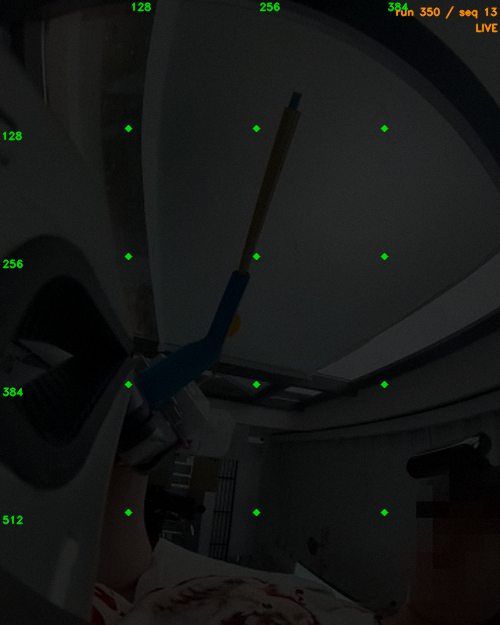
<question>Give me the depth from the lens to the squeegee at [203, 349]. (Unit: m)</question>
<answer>0.17 m.</answer>
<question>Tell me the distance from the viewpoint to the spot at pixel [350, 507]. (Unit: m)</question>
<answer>1.37 m.</answer>
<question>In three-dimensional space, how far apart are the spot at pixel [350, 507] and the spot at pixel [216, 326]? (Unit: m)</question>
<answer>2.43 m.</answer>
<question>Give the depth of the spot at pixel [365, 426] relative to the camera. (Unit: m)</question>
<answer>1.52 m.</answer>
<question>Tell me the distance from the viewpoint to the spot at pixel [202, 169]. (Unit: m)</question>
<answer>0.53 m.</answer>
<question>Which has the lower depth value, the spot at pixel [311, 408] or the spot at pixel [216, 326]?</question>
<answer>The spot at pixel [216, 326].</answer>
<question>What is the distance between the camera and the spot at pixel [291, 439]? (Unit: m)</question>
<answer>2.39 m.</answer>
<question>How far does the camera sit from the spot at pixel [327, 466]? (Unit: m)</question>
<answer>1.91 m.</answer>
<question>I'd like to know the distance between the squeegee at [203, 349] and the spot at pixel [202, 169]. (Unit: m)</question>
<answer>0.57 m.</answer>
